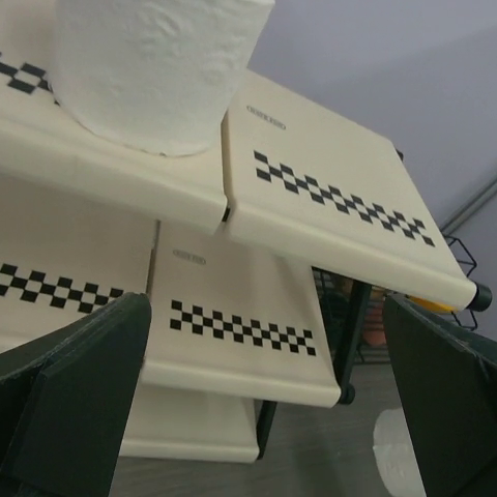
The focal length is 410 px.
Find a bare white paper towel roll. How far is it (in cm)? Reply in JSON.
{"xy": [147, 71], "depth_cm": 21.1}
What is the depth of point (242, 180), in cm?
27.8
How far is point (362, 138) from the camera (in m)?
0.463
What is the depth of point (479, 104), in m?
0.766
